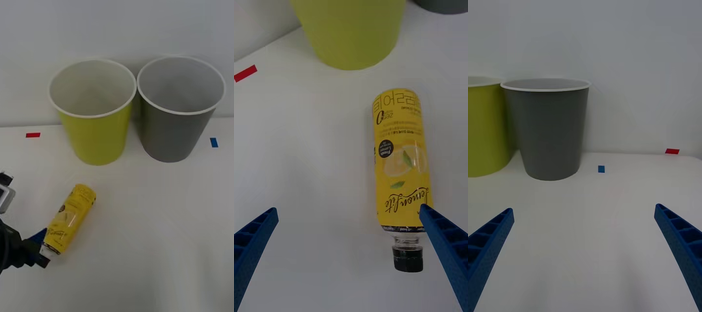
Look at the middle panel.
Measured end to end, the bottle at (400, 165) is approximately 20.6 cm.
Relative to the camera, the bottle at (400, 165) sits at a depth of 20.7 cm.
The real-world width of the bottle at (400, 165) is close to 5.9 cm.
